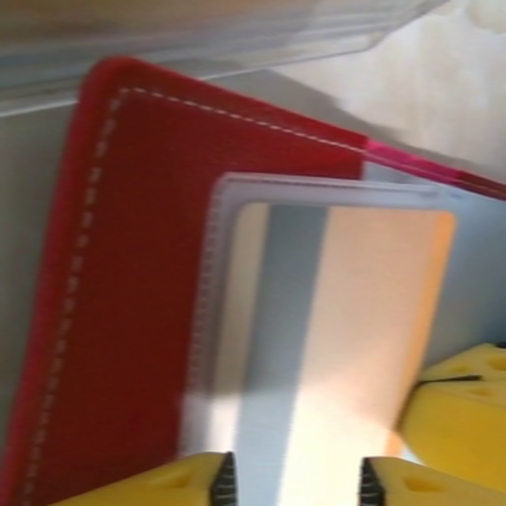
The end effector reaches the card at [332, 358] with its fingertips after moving 0.007 m right, 0.008 m up and 0.025 m forward.
